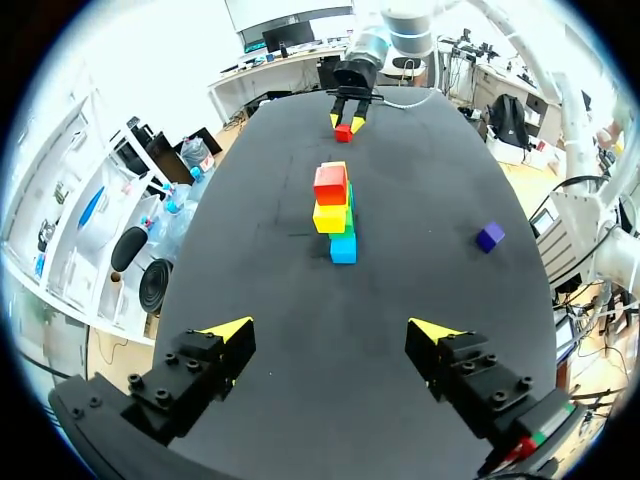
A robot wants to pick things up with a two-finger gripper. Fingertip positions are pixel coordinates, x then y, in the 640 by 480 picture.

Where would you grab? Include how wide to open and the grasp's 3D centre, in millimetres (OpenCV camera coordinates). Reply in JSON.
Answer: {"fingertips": [[481, 229], [495, 252]], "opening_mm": 44, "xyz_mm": [240, -6, 252]}

